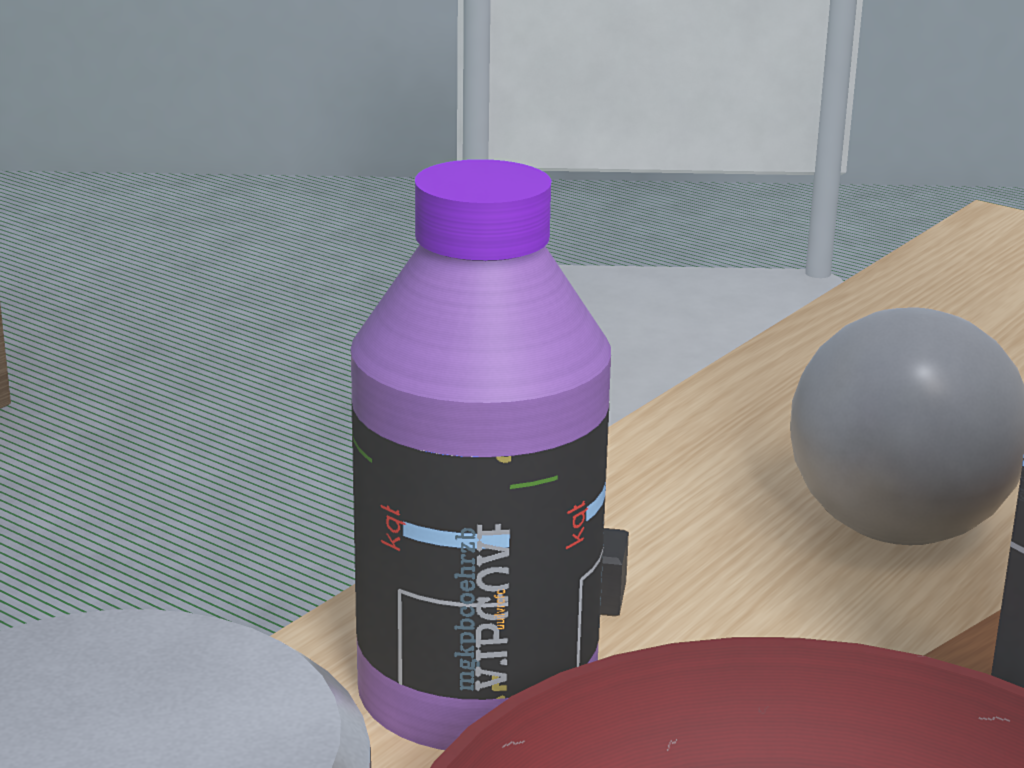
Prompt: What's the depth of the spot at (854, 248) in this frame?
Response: 3.446 m

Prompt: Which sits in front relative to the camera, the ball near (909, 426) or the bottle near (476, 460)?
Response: the bottle

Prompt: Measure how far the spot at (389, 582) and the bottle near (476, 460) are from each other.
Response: 0.042 m

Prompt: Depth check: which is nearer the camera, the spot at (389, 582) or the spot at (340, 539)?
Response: the spot at (389, 582)

